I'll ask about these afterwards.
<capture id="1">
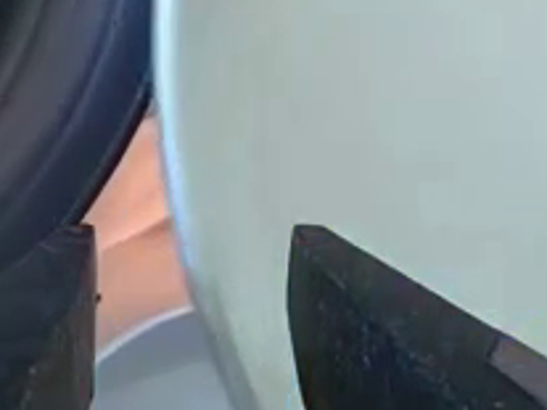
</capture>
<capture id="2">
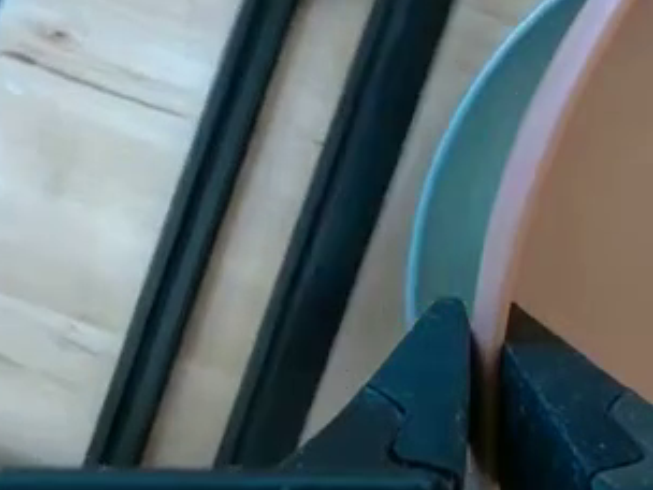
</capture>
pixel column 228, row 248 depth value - 336 mm
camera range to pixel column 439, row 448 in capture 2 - 63 mm
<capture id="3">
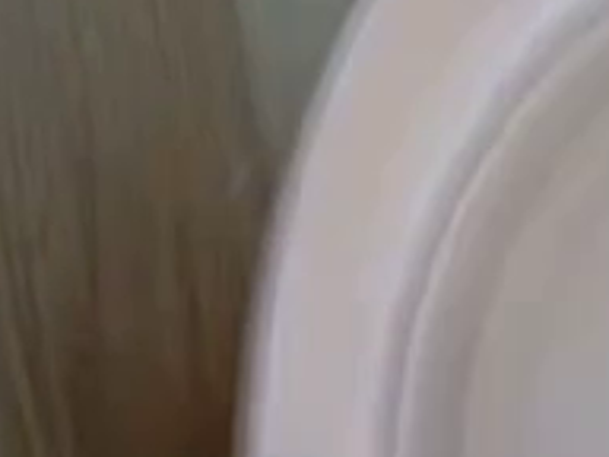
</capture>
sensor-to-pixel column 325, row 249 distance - 105 mm
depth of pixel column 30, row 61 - 112 mm
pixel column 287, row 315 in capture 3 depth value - 101 mm
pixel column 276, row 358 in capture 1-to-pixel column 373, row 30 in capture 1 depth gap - 26 mm
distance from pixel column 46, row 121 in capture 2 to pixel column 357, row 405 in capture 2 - 313 mm
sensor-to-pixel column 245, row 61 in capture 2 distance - 321 mm
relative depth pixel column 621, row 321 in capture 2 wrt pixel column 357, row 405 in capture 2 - 42 mm
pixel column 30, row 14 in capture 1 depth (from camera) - 145 mm
